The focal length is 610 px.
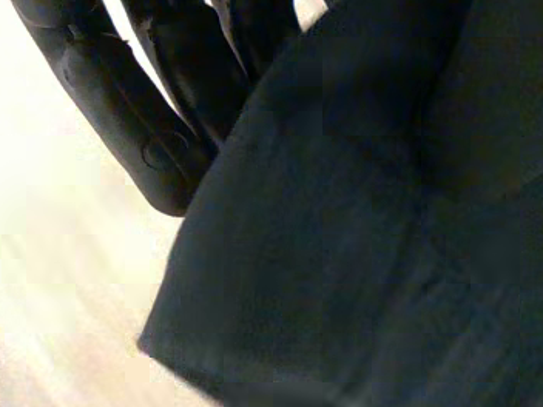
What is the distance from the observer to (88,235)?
64.7 cm

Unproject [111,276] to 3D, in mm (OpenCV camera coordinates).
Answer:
(-166, 77, 648)

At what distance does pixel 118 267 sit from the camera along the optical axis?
2.128ft

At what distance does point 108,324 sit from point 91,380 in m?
0.060

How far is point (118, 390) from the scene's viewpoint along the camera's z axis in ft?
2.122

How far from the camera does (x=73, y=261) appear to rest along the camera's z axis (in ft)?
2.118

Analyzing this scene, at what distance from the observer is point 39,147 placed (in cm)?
64.2

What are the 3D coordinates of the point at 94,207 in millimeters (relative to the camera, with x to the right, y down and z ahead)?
(-182, 4, 647)

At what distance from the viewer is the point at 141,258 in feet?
2.132

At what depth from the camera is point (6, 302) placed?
641mm

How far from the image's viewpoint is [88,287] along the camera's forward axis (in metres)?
0.646

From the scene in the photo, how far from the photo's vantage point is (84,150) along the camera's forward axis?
64.5 cm

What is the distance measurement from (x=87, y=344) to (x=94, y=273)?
0.244ft

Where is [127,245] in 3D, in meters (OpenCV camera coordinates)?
(-0.150, 0.045, 0.649)
